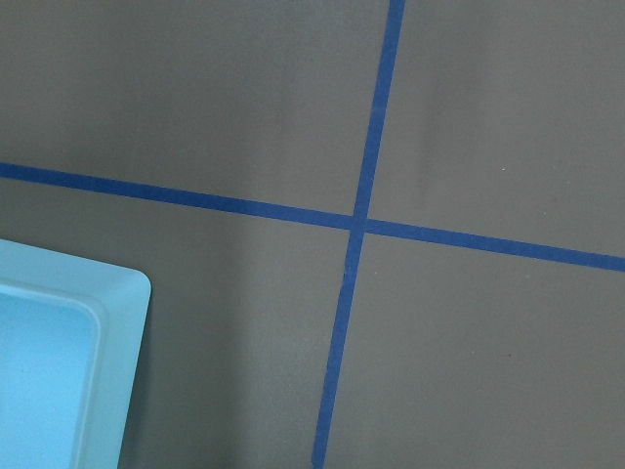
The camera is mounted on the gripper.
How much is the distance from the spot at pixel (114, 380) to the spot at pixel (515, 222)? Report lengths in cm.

28.4cm.

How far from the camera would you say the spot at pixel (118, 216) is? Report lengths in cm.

31.5cm.

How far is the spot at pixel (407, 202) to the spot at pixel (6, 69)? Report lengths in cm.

28.7cm.

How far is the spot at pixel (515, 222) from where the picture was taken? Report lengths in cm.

32.0cm.

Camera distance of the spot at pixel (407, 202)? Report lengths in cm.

31.7cm.

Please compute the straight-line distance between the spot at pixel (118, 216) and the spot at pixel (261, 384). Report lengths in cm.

15.8cm.

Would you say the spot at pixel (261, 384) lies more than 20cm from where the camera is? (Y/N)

Y.

